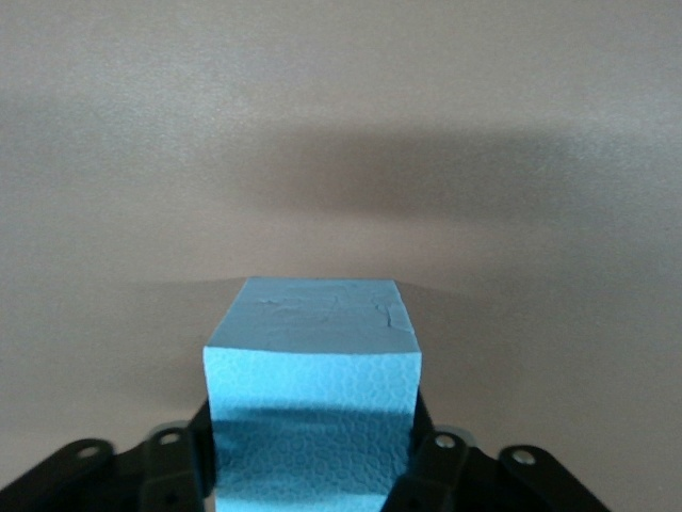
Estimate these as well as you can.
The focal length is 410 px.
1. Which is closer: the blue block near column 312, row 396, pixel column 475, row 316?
Between pixel column 475, row 316 and the blue block near column 312, row 396, the nearer to the camera turns out to be the blue block near column 312, row 396.
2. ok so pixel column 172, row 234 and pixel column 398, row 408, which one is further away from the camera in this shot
Depth comparison of pixel column 172, row 234 and pixel column 398, row 408: the farther is pixel column 172, row 234.
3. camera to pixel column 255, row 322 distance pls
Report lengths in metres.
Looking through the camera, pixel column 255, row 322 is about 0.127 m away.
